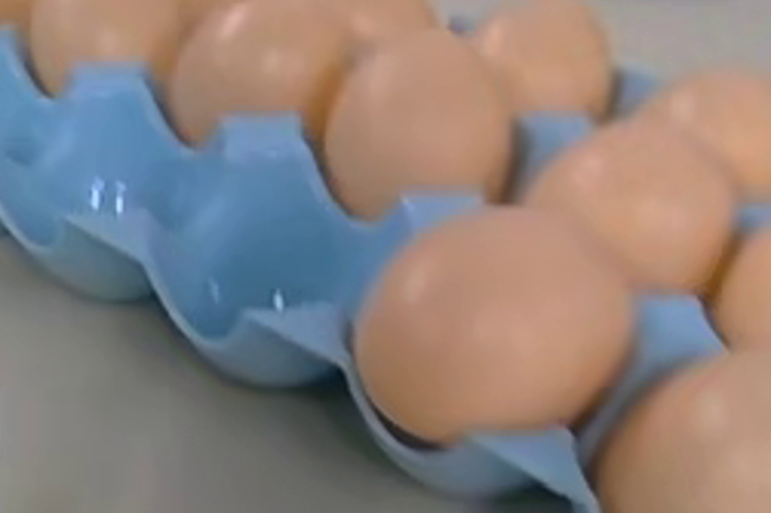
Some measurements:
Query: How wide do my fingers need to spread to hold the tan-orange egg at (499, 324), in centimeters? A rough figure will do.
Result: Around 5 centimeters across.
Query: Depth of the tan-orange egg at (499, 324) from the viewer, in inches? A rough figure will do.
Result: It's 8 inches away.
